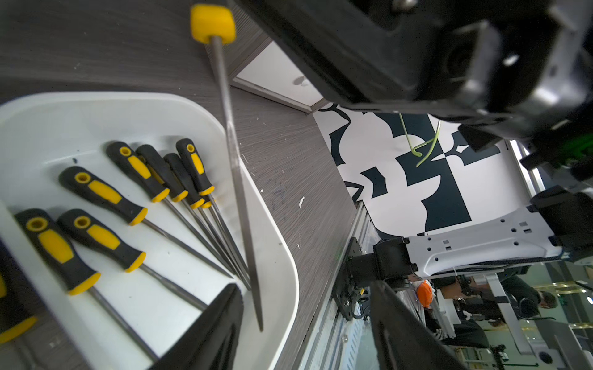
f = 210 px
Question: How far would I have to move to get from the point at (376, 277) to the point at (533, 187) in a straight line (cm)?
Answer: 48.4 cm

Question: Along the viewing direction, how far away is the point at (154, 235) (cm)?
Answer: 19.6 cm

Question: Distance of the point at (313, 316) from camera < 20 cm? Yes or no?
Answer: no

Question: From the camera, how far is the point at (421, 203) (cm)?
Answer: 66.2 cm

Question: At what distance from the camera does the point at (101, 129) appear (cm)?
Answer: 17.4 cm

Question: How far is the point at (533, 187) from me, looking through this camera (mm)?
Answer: 533 mm

